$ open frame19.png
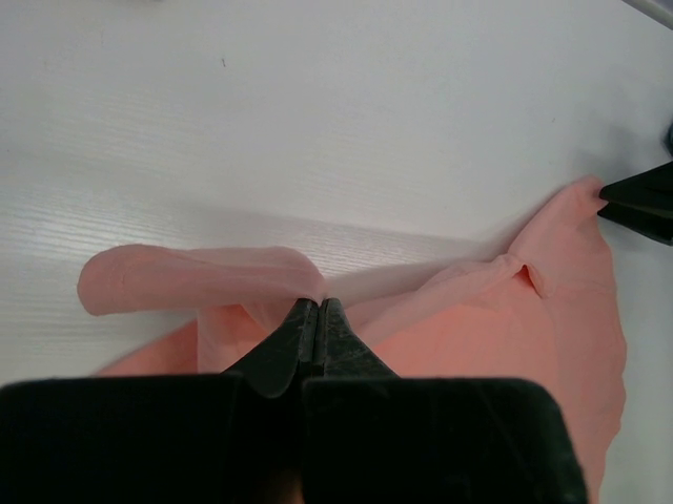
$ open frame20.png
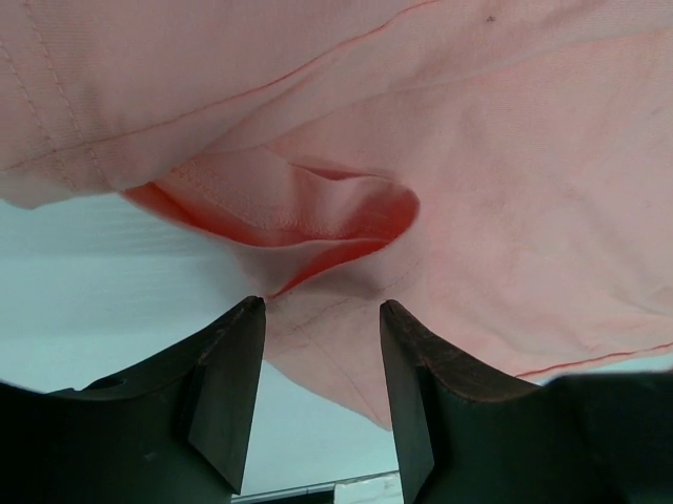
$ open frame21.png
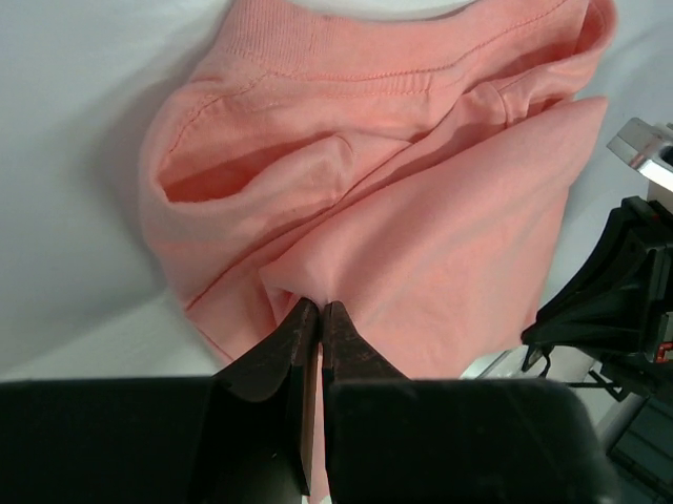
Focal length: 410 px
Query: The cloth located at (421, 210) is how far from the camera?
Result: 178 mm
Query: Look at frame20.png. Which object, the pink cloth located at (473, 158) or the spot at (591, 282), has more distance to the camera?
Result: the spot at (591, 282)
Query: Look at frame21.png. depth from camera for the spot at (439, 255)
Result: 191 mm
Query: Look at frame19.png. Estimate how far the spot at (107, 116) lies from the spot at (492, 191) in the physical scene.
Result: 346 mm
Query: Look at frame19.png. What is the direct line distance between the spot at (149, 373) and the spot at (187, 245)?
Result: 92 mm
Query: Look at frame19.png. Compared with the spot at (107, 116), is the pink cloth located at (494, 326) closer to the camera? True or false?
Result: false
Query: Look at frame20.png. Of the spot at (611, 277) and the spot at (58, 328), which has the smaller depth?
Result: the spot at (58, 328)
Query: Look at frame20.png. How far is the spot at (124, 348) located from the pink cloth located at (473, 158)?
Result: 171 mm
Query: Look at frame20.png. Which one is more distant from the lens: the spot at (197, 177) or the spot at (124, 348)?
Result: the spot at (124, 348)
